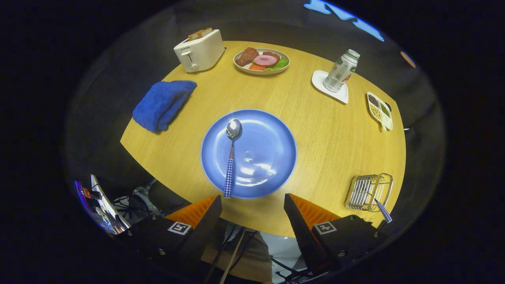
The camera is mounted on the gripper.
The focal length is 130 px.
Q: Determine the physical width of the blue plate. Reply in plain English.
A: Around 21.1 centimeters, I'd say.
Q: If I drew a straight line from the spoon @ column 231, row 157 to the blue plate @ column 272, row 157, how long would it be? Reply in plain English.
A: Around 9.1 centimeters, point to point.
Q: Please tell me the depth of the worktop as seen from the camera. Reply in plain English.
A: I'd say 30.5 centimeters.
